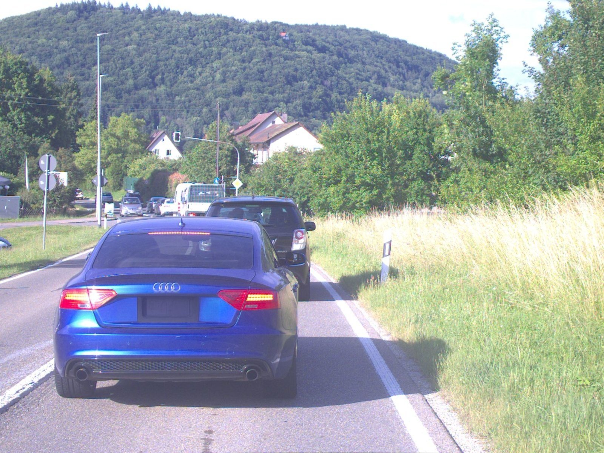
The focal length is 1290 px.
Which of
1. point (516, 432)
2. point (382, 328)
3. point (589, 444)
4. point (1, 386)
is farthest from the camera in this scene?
point (382, 328)

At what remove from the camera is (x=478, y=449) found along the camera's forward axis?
823cm

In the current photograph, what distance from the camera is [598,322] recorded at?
517 inches

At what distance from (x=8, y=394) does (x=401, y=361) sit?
13.3 ft

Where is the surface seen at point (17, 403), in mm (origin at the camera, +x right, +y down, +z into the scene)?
(-2148, 1324, 9800)

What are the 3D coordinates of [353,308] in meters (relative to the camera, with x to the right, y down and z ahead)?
(0.74, 1.16, 18.50)

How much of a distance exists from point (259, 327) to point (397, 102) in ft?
182

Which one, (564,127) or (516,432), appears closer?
(516,432)

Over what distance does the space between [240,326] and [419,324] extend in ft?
18.7

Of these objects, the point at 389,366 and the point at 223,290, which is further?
the point at 389,366

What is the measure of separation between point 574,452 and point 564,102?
71.2 feet

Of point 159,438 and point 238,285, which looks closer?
point 159,438

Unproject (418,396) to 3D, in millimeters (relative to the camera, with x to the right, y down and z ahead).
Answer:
(926, 1344, 10263)

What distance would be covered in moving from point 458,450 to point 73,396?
3.03 metres

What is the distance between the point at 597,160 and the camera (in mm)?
27576

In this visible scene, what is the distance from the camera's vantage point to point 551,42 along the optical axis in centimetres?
3625

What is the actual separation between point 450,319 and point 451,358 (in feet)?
8.38

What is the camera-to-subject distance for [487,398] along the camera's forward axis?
9.55 m

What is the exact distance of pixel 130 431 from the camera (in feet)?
28.0

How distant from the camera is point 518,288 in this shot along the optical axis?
18202 mm

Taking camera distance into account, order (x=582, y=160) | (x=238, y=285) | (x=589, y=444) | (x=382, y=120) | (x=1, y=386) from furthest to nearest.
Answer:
1. (x=382, y=120)
2. (x=582, y=160)
3. (x=1, y=386)
4. (x=238, y=285)
5. (x=589, y=444)

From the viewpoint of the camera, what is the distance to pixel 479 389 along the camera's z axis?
10192 millimetres

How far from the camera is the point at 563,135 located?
28383 mm
